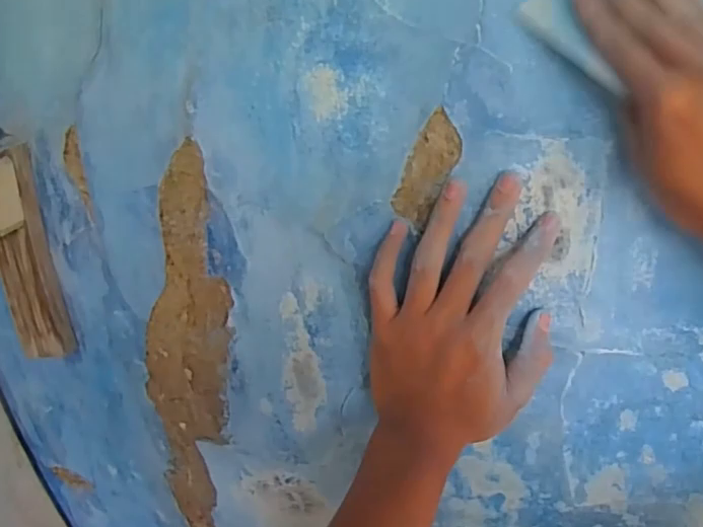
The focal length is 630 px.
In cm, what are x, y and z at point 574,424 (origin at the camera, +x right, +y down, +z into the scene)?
(15.1, 11.2, 40.1)

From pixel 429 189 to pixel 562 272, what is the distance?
0.098 m

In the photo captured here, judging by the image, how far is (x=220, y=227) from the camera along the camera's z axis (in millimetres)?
445

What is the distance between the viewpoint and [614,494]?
0.410m

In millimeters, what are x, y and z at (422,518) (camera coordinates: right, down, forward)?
(37, 156, 364)

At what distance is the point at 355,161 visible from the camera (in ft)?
1.293

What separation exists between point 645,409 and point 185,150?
1.216 ft

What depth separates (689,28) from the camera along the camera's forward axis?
0.264 meters

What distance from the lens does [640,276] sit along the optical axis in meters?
0.350

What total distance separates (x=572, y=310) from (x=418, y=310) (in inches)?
3.84

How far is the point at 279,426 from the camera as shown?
0.495m

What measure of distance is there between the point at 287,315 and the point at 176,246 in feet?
0.345

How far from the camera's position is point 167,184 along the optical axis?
450 millimetres

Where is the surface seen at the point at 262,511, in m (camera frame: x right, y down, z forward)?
(-0.095, 0.219, 0.543)

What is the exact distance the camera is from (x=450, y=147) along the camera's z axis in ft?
1.208

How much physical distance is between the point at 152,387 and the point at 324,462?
17.0cm

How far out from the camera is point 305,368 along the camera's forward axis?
1.523ft
